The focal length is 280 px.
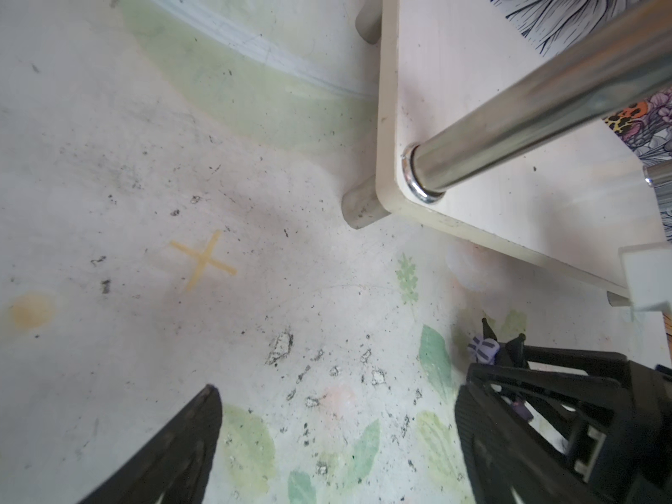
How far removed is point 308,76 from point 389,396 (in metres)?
0.213

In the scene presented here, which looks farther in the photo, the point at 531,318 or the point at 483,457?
the point at 531,318

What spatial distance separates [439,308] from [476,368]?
0.047 m

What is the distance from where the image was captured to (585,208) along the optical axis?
251mm

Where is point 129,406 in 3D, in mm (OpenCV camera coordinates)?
(-86, 60, 122)

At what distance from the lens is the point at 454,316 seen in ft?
0.766

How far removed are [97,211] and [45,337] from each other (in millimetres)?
50

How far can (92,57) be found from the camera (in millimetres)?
135

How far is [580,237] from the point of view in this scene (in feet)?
0.763

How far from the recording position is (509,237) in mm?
174

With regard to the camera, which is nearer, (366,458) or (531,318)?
(366,458)

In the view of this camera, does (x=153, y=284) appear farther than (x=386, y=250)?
No

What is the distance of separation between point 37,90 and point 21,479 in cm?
14.3

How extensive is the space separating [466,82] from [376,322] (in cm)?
16.1

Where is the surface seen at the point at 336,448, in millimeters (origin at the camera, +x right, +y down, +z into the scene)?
(0, 104, 164)

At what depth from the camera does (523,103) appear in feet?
0.311

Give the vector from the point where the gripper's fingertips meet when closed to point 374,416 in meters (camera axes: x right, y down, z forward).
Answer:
(0.023, 0.048, 0.084)

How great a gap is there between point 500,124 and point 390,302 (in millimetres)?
128

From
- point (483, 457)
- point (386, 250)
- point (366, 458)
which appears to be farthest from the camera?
point (386, 250)

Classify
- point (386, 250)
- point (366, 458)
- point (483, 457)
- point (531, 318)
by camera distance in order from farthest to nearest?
point (531, 318)
point (386, 250)
point (366, 458)
point (483, 457)

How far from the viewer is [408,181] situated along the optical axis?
0.135 m

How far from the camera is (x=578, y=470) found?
151mm

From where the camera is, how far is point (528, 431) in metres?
0.075

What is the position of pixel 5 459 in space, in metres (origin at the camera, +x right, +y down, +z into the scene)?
(-0.115, 0.068, 0.103)

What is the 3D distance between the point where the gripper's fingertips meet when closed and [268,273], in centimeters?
8.4

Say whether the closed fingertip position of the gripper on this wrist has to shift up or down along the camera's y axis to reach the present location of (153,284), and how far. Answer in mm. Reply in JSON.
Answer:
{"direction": "up", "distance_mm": 34}

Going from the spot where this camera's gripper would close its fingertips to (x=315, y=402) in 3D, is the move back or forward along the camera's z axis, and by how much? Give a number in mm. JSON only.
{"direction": "forward", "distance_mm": 66}
